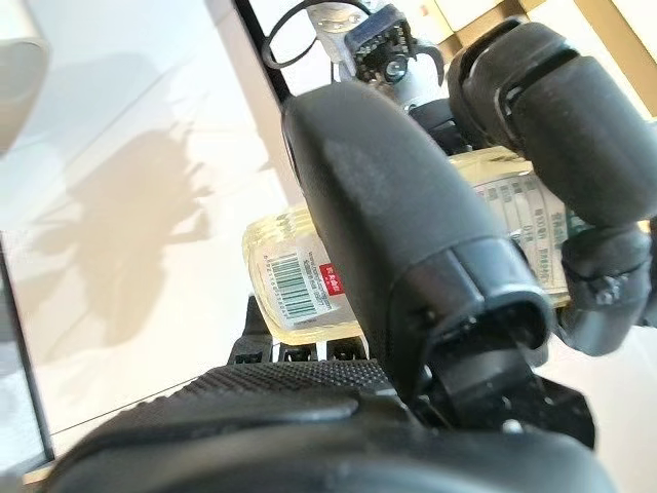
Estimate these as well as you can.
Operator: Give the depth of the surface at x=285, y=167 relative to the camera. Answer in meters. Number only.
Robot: 0.38
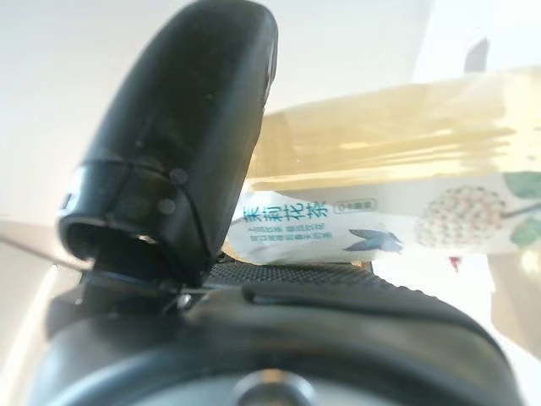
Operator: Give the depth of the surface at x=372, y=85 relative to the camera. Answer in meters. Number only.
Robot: 0.24
